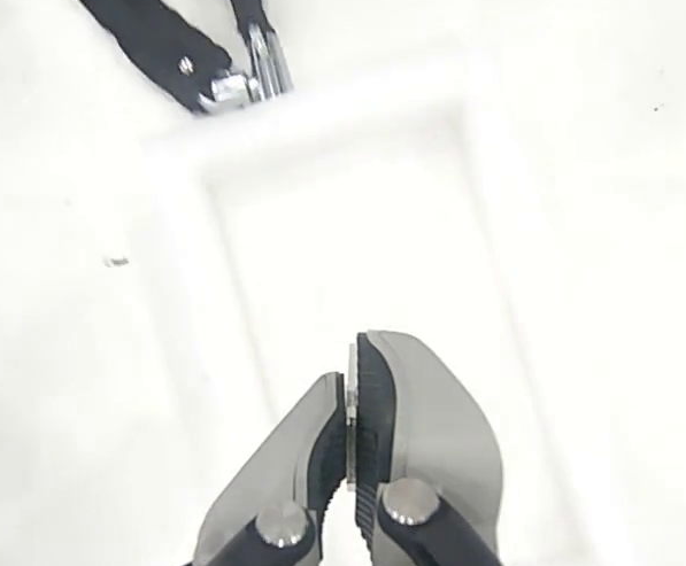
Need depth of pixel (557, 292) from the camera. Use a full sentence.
From where the picture was taken, pixel (557, 292) is about 271 millimetres away.

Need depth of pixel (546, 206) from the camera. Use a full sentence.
From where the picture was taken, pixel (546, 206) is about 279 millimetres away.

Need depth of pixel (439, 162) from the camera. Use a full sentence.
From where the picture was taken, pixel (439, 162) is about 283 millimetres away.

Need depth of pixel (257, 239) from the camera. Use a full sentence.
From where the picture was taken, pixel (257, 239) is about 274 millimetres away.

